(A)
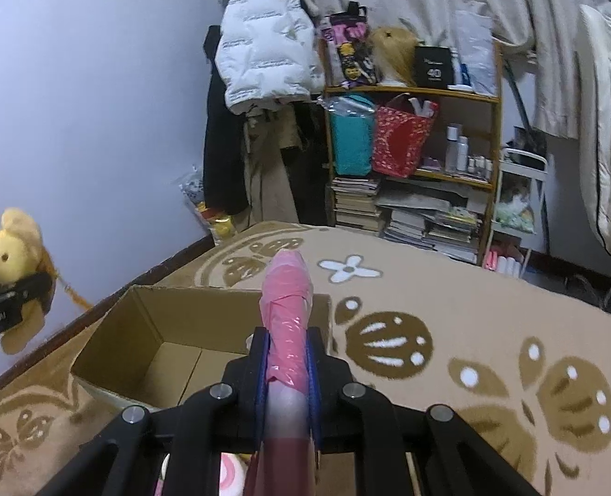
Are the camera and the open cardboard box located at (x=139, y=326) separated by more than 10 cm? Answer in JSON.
{"result": true}
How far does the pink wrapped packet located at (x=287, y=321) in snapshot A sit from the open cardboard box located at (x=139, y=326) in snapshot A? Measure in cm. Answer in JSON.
{"result_cm": 29.8}
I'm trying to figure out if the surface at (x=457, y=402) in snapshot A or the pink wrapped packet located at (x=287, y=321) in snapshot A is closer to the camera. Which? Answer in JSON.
{"result": "pink wrapped packet located at (x=287, y=321) in snapshot A"}
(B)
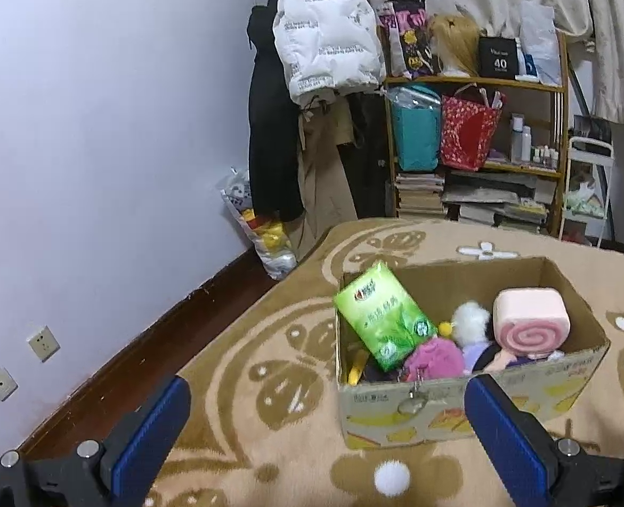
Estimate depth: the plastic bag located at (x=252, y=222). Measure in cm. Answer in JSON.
{"result_cm": 125.6}
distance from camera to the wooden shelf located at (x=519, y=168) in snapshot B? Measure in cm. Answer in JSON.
{"result_cm": 101.0}
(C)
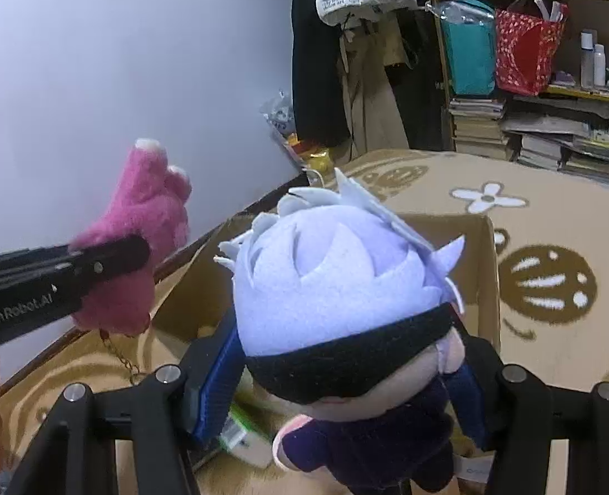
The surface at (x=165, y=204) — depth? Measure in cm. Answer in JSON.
{"result_cm": 19.9}
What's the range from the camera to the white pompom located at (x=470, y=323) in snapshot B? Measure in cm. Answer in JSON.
{"result_cm": 31.7}
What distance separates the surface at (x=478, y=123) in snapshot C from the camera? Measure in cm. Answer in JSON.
{"result_cm": 99.5}
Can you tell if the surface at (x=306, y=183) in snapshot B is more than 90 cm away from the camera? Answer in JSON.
{"result": true}
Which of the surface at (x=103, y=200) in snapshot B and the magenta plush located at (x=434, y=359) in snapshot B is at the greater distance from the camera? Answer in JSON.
{"result": "surface at (x=103, y=200) in snapshot B"}
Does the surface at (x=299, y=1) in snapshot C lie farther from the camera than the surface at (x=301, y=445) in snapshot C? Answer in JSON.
{"result": true}
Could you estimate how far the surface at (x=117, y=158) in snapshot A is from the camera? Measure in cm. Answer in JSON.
{"result_cm": 95.0}
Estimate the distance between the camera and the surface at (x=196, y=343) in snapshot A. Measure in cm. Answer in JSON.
{"result_cm": 34.9}
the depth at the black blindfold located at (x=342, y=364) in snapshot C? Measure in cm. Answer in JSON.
{"result_cm": 7.7}
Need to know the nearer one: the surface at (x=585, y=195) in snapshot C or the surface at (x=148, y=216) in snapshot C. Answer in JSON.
{"result": "surface at (x=148, y=216) in snapshot C"}
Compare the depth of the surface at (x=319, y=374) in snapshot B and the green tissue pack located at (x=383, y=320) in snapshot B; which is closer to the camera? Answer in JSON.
{"result": "green tissue pack located at (x=383, y=320) in snapshot B"}
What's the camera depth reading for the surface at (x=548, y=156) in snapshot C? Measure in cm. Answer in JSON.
{"result_cm": 90.2}
